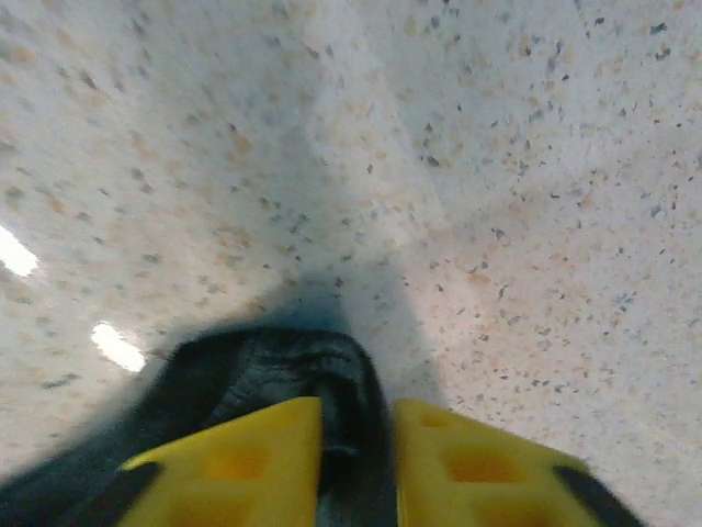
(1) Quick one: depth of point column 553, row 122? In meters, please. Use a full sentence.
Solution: The distance from the camera to point column 553, row 122 is 0.108 m.
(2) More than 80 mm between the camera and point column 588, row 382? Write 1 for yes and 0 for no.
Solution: 1
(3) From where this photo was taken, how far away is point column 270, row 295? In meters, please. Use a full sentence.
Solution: The camera sees point column 270, row 295 at a depth of 0.109 m.
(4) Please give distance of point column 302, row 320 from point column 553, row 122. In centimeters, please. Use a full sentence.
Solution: The 3D distance between point column 302, row 320 and point column 553, row 122 comes to 8.2 cm.
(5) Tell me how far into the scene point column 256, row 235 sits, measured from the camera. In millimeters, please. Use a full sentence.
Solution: The z-distance from the camera to point column 256, row 235 is 101 mm.
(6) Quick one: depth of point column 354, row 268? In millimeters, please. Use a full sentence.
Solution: The distance between the lens and point column 354, row 268 is 112 mm.
